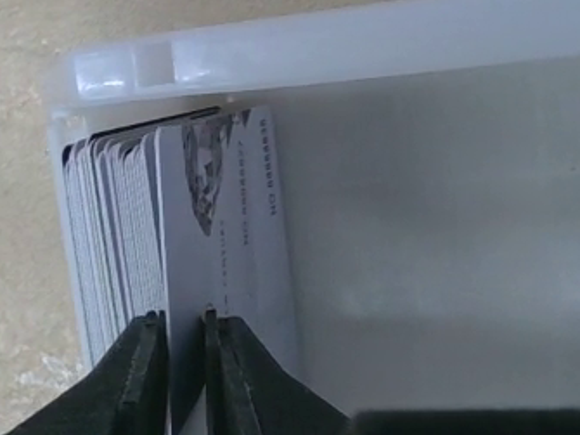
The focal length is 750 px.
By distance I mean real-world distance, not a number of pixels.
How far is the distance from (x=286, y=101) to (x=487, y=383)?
0.09m

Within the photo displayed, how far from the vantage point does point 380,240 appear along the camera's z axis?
197 millimetres

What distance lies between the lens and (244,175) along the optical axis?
17.2cm

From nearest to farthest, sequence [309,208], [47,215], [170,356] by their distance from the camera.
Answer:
[170,356] < [309,208] < [47,215]

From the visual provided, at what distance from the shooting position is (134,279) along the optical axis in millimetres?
136

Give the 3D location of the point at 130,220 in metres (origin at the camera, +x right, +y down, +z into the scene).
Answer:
(-0.029, 0.001, 0.133)

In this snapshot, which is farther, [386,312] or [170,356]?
[386,312]

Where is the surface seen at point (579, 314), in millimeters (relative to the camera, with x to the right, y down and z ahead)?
(67, 22, 189)

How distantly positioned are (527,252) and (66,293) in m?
0.13

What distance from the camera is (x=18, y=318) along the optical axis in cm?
23.6

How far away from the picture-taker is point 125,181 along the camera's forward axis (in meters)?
0.13

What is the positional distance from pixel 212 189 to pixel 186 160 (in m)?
0.01

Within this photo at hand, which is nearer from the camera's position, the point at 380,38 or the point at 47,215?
the point at 380,38

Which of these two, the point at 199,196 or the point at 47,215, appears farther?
the point at 47,215

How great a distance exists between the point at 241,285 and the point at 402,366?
0.191 ft

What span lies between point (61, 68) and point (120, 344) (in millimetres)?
117

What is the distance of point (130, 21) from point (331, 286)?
0.09 m

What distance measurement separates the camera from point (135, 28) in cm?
20.1

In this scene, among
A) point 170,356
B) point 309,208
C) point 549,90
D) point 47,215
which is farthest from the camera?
point 47,215

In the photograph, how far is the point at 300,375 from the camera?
8.32 inches

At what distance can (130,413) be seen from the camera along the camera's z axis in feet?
0.29

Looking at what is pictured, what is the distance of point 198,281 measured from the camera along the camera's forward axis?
0.478 feet

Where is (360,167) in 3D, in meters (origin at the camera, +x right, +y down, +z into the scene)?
(0.017, -0.013, 0.194)
